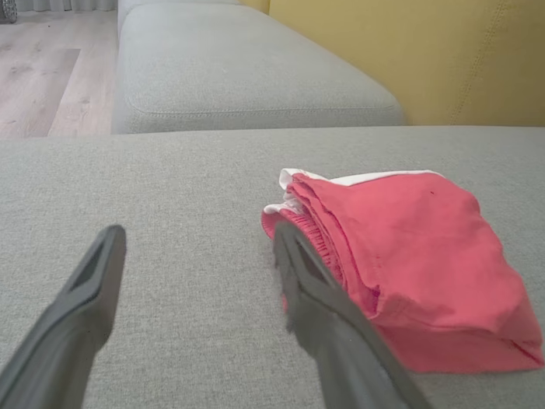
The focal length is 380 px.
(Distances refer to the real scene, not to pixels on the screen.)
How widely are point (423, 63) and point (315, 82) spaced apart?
21.7cm

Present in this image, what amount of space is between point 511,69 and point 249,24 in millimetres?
701

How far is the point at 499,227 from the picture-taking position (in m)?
0.376

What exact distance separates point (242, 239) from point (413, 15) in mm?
719

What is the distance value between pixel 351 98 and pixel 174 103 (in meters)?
0.336

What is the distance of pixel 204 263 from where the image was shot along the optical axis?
28.8 centimetres

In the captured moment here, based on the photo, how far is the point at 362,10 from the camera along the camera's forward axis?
0.982 metres

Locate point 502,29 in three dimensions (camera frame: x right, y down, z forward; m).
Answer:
(0.373, -0.287, 0.689)

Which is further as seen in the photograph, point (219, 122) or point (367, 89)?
point (367, 89)

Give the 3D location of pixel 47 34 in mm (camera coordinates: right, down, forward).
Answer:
(-1518, -1166, 2326)

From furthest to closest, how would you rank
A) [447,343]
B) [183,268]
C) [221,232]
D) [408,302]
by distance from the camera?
[221,232] → [183,268] → [447,343] → [408,302]

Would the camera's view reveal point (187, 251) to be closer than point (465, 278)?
No

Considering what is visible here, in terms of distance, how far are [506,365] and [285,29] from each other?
3.668ft

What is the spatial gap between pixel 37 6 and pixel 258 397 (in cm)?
389.3

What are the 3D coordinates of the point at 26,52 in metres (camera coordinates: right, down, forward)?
(-1.411, -0.888, 1.955)

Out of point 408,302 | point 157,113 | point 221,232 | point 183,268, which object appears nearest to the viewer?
point 408,302

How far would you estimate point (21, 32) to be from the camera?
2.340 m

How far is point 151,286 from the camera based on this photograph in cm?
26.3

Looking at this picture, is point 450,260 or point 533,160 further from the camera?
point 533,160

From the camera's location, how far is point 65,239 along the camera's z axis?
289 millimetres

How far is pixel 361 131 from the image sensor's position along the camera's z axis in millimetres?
548

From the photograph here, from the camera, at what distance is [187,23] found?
1072 mm

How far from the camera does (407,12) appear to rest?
32.96 inches
